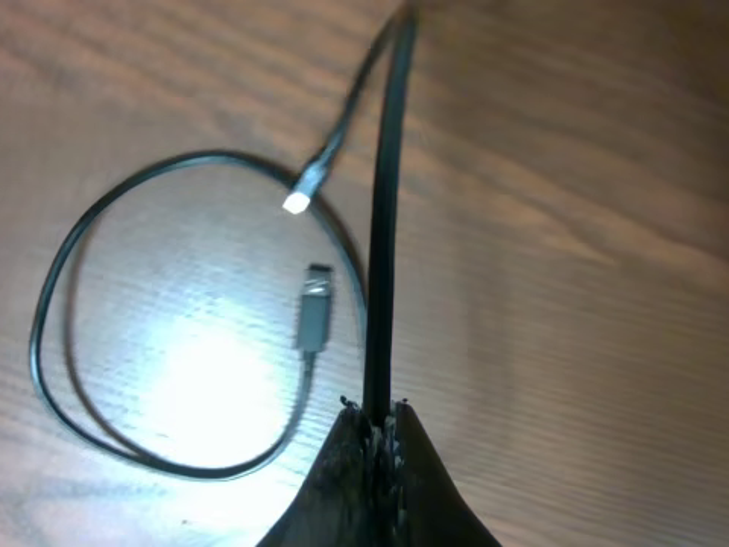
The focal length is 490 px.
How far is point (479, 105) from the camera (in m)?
0.230
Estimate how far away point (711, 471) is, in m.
0.271
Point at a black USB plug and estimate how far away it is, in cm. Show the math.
Position in the image: (318, 287)
Edges: (311, 353), (318, 264)
Apparent size = √((318 − 311)² + (353 − 264)²) = 89 px
Actual size ≈ 4.5 cm
Depth = focal length × actual size / apparent size = 490 × 4.5 / 89 = 24.8 cm
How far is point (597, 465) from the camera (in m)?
0.267
